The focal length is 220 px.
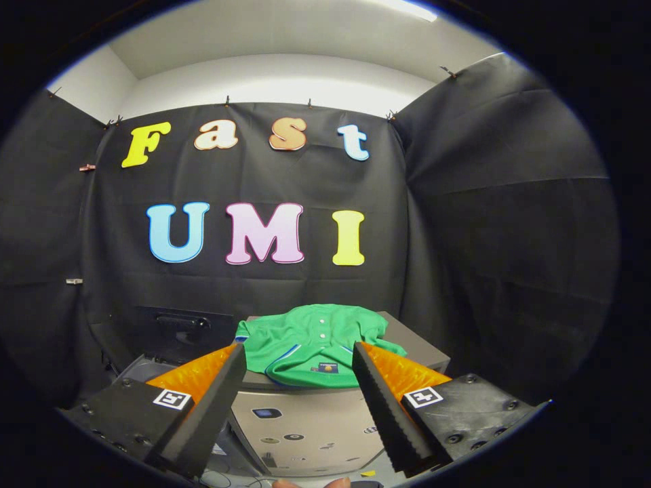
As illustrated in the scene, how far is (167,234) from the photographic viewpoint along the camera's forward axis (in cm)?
81.2

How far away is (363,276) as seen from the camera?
1.06m

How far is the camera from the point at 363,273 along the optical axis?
106.0 centimetres

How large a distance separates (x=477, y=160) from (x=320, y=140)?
79.3 centimetres

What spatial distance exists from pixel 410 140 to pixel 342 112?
1.487 feet

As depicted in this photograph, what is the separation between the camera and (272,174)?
39.13 inches

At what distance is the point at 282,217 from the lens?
0.99 m

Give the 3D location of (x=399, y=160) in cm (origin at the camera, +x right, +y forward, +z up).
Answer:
(42.6, 113.3, 54.4)

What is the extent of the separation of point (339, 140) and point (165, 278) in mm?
1190

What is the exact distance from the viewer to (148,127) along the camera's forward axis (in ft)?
2.61

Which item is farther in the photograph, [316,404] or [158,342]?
[158,342]

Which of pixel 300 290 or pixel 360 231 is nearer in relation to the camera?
pixel 300 290

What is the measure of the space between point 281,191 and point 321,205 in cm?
20.7

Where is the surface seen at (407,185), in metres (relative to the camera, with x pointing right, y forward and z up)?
(0.447, 1.100, 0.361)

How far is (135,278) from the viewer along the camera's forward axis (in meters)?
0.73

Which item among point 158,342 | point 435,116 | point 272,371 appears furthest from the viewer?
point 435,116

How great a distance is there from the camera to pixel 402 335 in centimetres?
38.5
